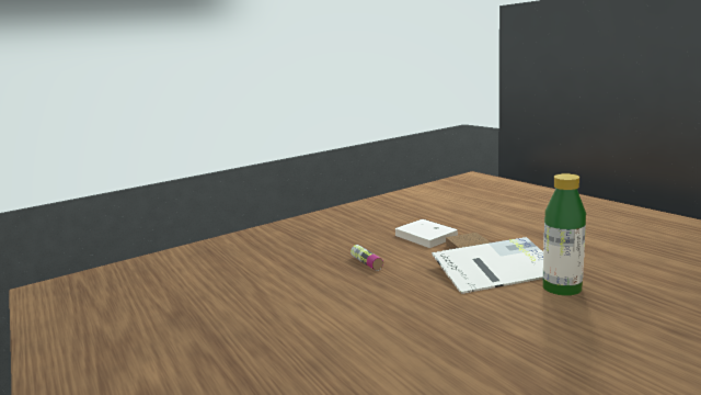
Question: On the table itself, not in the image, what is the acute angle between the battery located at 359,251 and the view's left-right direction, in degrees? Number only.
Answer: 61

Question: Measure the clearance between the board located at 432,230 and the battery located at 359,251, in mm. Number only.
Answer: 99

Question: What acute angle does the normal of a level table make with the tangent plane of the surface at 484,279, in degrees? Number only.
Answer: 81

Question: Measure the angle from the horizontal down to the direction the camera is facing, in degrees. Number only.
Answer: 16

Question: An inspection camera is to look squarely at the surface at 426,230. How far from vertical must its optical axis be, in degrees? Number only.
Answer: 0

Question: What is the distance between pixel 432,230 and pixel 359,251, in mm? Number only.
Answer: 154

